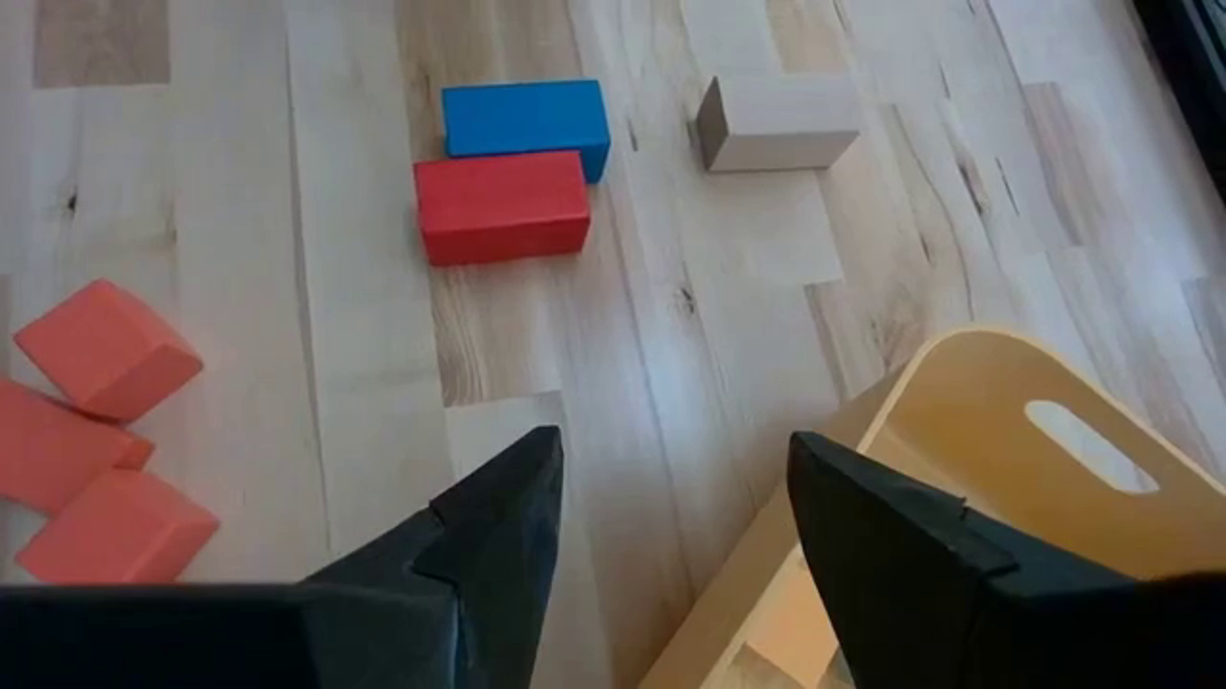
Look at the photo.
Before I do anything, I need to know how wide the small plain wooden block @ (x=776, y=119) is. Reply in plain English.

For the small plain wooden block @ (x=776, y=119), the width is 38 millimeters.

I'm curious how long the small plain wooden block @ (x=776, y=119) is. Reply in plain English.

Tip to tip, the small plain wooden block @ (x=776, y=119) measures about 69 millimeters.

